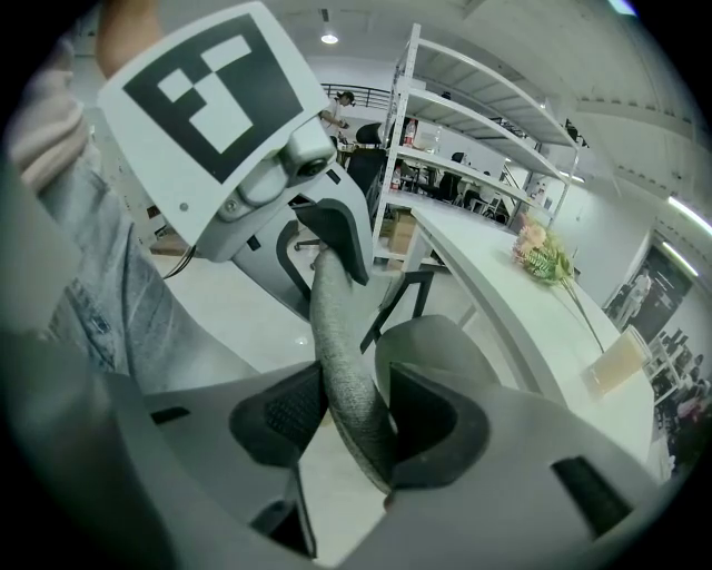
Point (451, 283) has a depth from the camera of 156.3 centimeters.
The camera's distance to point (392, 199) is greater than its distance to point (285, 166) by 110.4 centimeters.
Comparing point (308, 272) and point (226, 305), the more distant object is point (308, 272).
